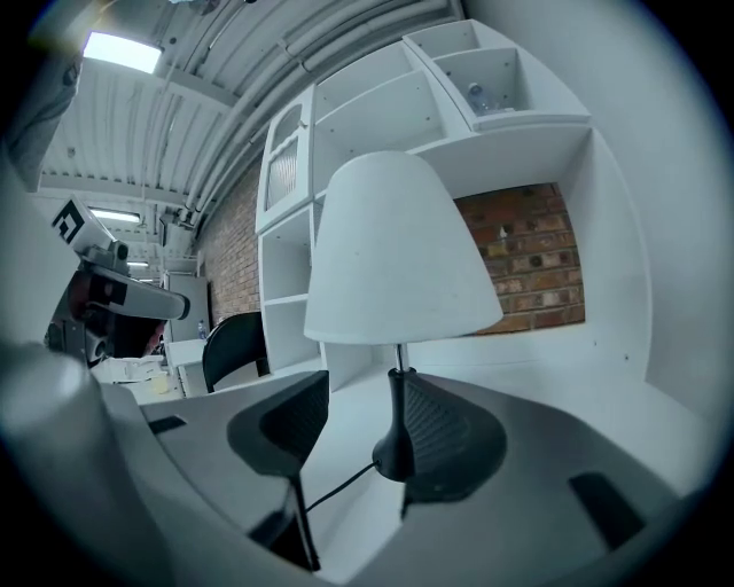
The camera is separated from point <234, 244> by 54.6 inches.
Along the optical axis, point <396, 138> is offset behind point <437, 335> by 16.8 inches.
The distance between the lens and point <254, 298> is 45.6 inches.
